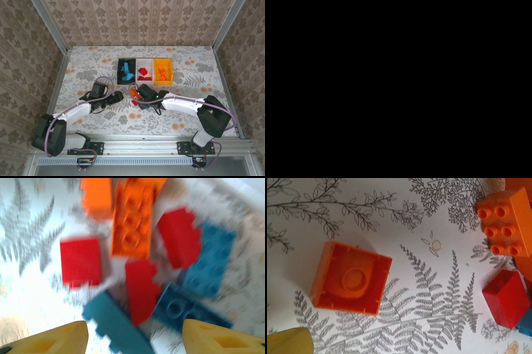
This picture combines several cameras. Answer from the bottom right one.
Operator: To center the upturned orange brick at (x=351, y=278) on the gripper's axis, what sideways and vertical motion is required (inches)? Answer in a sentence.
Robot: To line the gripper up with the upturned orange brick at (x=351, y=278), it should move 1.4 inches to the left and 0.5 inches up.
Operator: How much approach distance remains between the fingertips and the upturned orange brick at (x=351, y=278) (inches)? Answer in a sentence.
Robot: The upturned orange brick at (x=351, y=278) lies ahead of the gripper tips, along the gripper axis, by 1.0 inches.
